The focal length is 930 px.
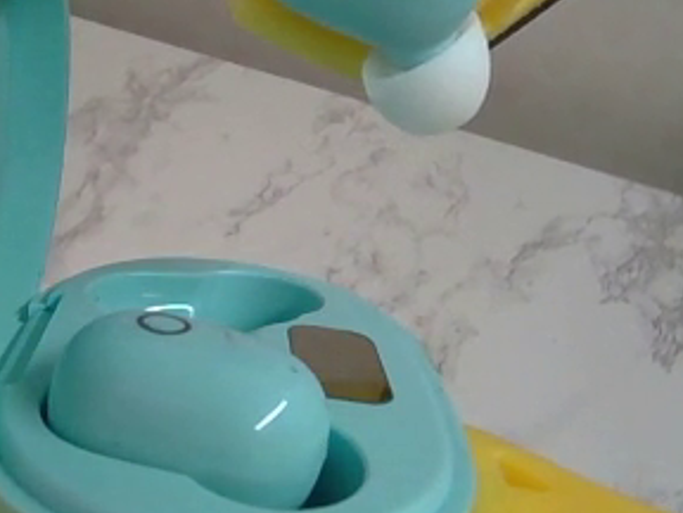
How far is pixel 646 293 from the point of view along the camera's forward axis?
1.953 feet

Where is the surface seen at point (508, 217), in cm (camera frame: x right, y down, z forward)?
(10.9, -2.7, 63.4)

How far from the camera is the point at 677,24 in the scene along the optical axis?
0.686m

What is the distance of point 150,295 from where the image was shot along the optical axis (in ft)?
0.321

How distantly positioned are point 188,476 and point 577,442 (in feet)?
1.499

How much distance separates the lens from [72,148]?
0.624m

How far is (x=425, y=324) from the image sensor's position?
544mm

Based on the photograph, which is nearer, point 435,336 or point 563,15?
point 435,336

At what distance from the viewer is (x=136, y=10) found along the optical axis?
32.56 inches

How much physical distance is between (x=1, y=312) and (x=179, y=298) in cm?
2.0

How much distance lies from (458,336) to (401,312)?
0.035 meters

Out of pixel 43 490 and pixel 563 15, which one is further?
pixel 563 15

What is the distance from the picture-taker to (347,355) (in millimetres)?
87

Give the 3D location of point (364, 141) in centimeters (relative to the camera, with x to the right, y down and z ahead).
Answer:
(1.5, -8.5, 68.3)

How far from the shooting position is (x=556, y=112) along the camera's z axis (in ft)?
2.472

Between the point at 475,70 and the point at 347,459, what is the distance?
0.125ft

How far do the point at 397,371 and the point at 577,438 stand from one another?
1.425 feet

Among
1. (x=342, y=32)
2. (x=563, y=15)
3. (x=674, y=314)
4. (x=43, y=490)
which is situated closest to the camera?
(x=43, y=490)

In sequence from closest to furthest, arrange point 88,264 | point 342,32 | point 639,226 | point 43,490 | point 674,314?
point 43,490, point 342,32, point 88,264, point 674,314, point 639,226

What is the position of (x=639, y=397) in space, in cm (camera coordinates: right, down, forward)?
(15.7, 7.5, 52.6)

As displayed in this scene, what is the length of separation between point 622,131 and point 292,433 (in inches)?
28.49

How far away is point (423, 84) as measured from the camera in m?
0.084

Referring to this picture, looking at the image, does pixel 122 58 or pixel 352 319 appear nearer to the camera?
pixel 352 319
